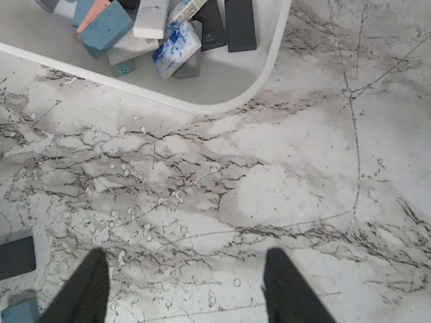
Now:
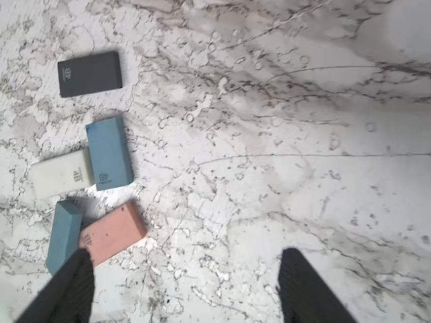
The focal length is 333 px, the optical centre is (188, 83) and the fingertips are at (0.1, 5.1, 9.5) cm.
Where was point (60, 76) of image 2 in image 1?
out of view
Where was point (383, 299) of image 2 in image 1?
out of view
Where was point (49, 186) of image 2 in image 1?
out of view
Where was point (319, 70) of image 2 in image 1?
[195, 237]
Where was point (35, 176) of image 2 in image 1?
out of view
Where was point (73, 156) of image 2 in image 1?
out of view
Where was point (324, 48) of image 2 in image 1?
[197, 218]
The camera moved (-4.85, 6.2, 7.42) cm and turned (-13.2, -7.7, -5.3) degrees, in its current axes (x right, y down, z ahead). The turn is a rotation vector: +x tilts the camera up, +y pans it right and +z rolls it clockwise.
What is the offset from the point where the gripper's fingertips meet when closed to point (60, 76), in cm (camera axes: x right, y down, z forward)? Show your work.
In image 1: out of view, so can't triangulate
Depth by eye ≈ 24.3 cm
Right of the camera = (x − centre x) × depth / focal length = (60 − 188) × 24.3 / 333 = -9.3 cm
Down from the camera = (y − centre y) × depth / focal length = (76 − 83) × 24.3 / 333 = -0.5 cm
Offset = (right, down, depth) − fingertips = (-9.3, -0.5, 24.3) − (0.1, 5.1, 9.5) = (-9.4, -5.6, 14.8) cm
Between the fingers? no
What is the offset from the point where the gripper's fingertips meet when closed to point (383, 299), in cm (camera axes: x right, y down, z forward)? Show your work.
In image 1: out of view, so can't triangulate
Depth by eye ≈ 19.7 cm
Right of the camera ≈ 11.6 cm
Down from the camera ≈ 12.0 cm
Offset = (right, down, depth) − fingertips = (11.6, 12.0, 19.7) − (0.1, 5.1, 9.5) = (11.5, 6.9, 10.2) cm
Between the fingers? no
